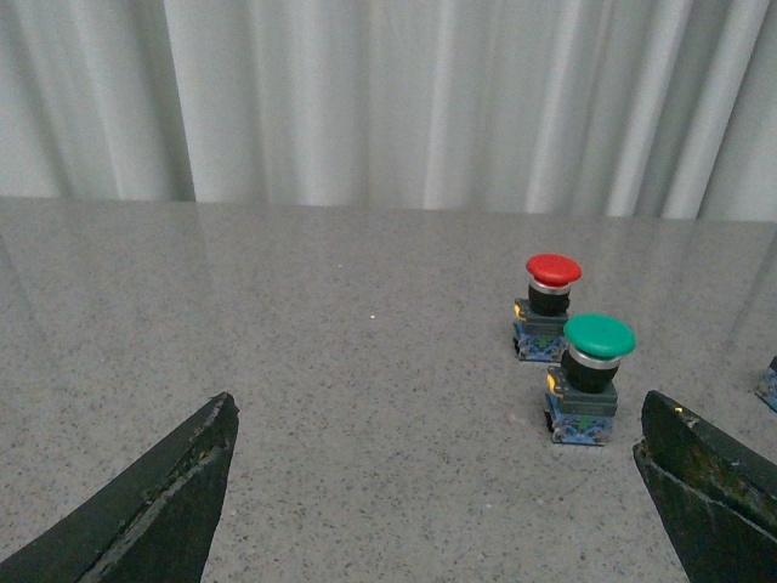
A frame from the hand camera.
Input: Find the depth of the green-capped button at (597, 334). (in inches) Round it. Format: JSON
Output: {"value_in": 11}
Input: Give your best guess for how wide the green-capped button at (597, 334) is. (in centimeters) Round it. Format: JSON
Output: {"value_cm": 4}
